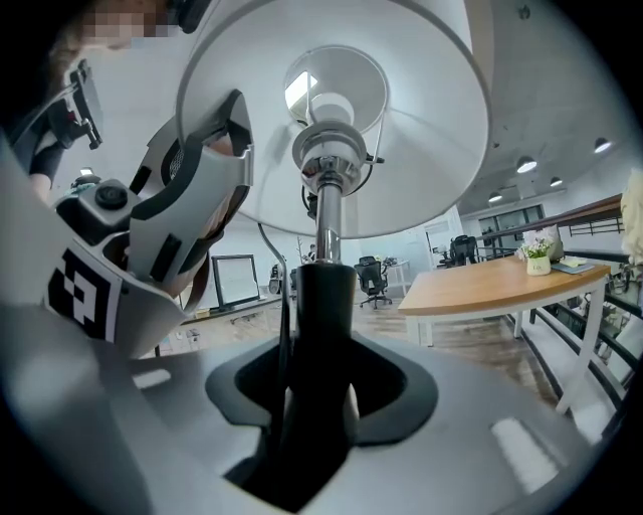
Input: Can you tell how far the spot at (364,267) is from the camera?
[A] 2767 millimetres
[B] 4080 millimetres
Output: A
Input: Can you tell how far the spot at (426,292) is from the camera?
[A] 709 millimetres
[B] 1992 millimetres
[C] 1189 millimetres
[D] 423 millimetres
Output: A
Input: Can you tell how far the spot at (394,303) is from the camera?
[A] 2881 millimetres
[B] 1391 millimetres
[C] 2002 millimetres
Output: A
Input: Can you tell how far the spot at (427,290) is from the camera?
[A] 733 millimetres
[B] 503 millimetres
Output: A
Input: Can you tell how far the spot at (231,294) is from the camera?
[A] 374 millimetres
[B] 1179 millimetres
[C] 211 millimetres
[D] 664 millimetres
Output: B
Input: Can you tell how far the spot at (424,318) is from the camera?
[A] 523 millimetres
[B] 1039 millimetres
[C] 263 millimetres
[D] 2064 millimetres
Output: A
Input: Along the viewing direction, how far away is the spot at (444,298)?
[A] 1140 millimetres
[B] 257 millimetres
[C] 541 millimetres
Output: C
